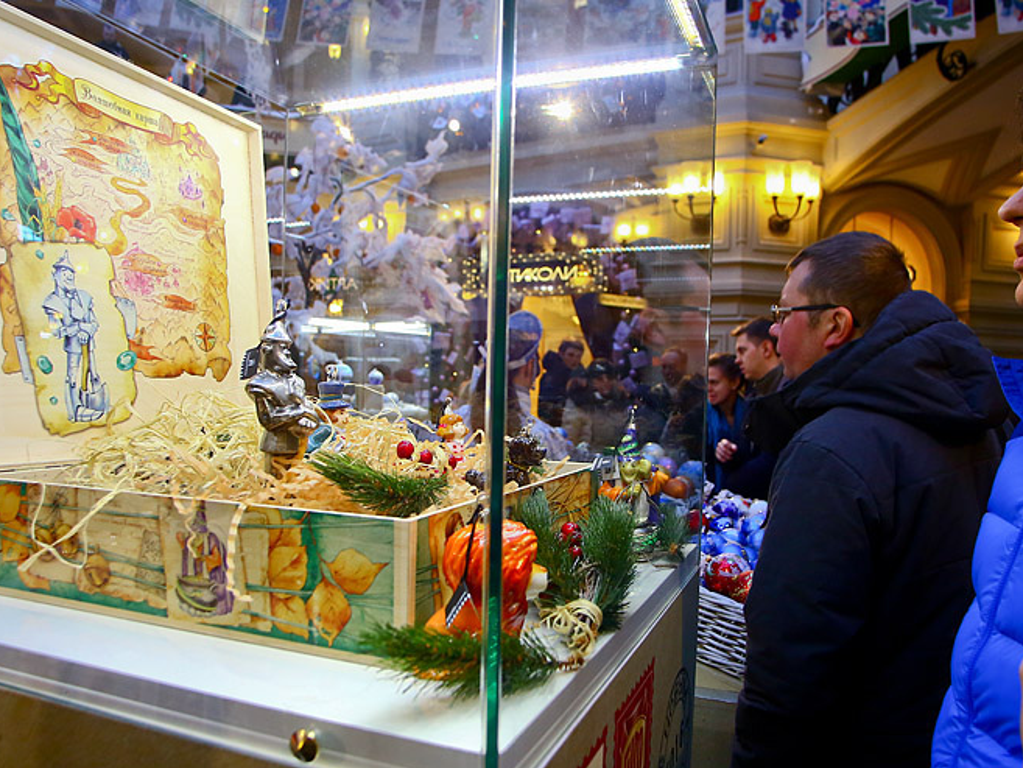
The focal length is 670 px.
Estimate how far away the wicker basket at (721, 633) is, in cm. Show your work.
Edges: (701, 586), (741, 679)
Real size ≈ 23.5 cm
Size in the image = √((741 - 701)² + (679 - 586)²) = 101 px
Distance = focal length · real size / size in the image = 670 · 23.5 / 101 = 155.9 cm
